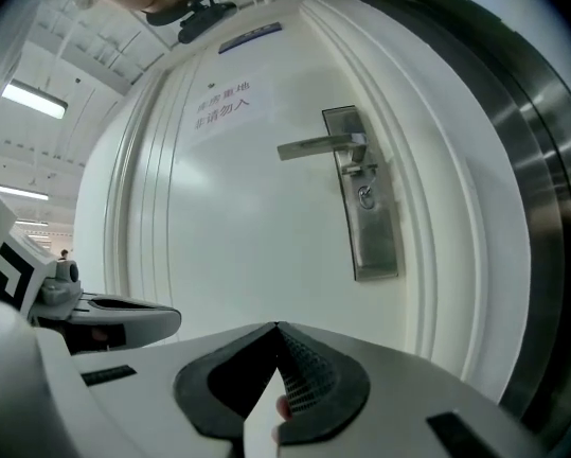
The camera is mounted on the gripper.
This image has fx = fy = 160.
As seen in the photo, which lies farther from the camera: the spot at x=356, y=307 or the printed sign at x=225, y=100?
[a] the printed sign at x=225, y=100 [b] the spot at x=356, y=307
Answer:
a
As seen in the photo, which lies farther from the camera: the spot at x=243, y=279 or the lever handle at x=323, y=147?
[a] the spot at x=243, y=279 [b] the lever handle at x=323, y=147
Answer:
a
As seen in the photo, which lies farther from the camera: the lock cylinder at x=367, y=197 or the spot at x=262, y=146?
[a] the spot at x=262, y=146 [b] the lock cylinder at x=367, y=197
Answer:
a
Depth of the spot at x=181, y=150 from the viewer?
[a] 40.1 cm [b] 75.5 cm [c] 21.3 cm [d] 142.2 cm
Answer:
a
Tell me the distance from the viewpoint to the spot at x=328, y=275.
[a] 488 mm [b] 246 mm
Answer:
b
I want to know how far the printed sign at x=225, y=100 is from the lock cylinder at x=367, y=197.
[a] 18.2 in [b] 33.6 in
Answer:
a
